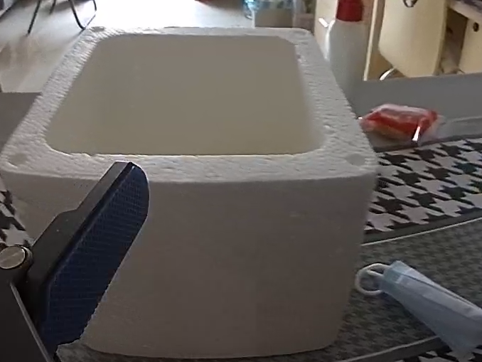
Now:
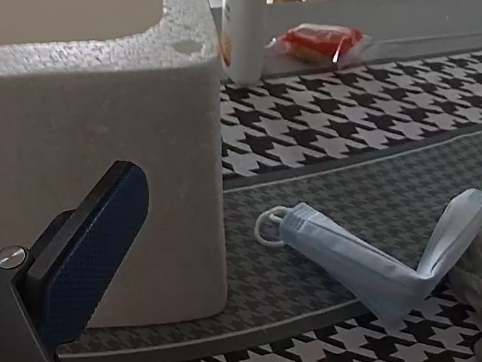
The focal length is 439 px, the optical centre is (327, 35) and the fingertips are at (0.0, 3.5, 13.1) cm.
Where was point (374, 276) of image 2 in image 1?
[455, 316]
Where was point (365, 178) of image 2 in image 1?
[442, 241]
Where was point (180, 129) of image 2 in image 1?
[345, 217]
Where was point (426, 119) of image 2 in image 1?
out of view
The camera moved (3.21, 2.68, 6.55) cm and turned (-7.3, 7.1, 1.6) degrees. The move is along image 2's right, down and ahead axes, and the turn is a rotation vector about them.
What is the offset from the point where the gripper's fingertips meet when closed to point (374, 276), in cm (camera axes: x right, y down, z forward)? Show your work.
In image 1: (455, 316)
Lens distortion: too large to triangulate
Depth ≈ 18.9 cm
Right of the camera ≈ 2.3 cm
Down from the camera ≈ 11.7 cm
Offset = (right, down, depth) − fingertips = (2.3, 11.7, 18.9) − (0.0, 3.5, 13.1) = (2.3, 8.2, 5.8) cm
Between the fingers? no
